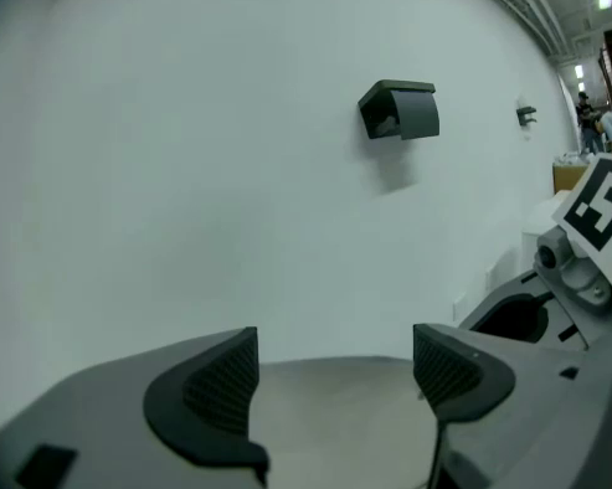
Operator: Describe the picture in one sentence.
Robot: A grey gripper with black ridged finger pads faces a plain white wall with a dark grey fixture mounted on it, with part of another grey device and a black-and-white marker at the right.
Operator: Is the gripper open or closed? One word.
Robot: Open
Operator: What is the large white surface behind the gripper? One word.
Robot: Wall
Operator: Is it the case that the spot at (x=399, y=111) is closer to the camera than the spot at pixel (x=371, y=196)?
Robot: Yes
